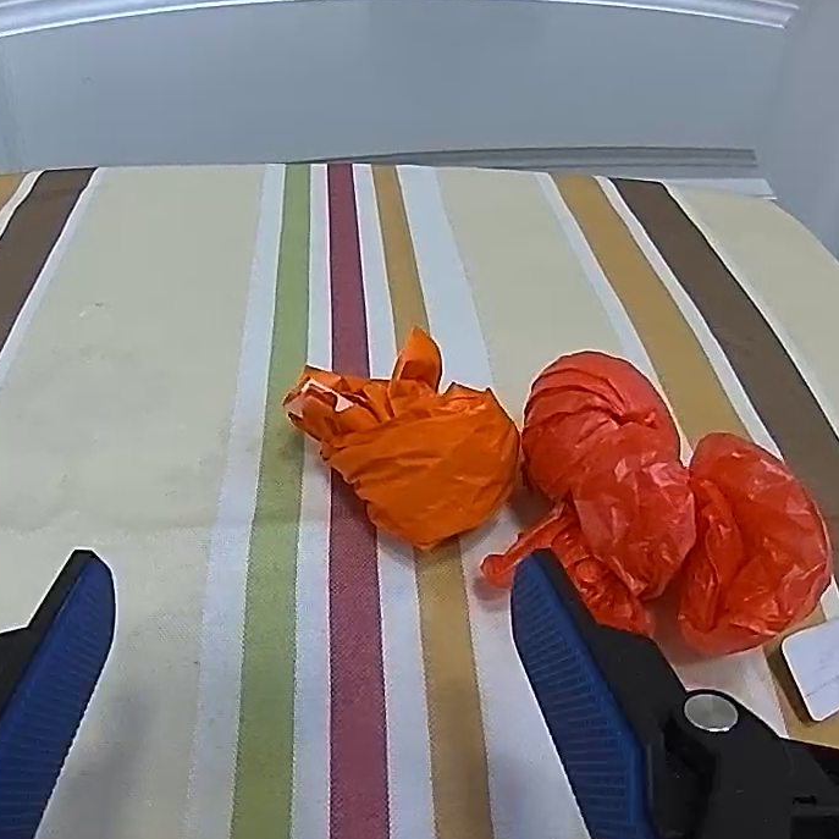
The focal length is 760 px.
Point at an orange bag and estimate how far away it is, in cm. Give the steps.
Pixel: (432, 461)
Opposite edges: (348, 483), (466, 387)
Size in pixels = √((466 - 348)² + (483 - 387)²) = 152 px
Real size ≈ 3.7 cm
Distance = focal length · real size / size in pixels = 760 · 3.7 / 152 = 18.5 cm
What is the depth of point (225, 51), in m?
0.434
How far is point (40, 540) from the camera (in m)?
0.188
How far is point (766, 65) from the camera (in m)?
0.496
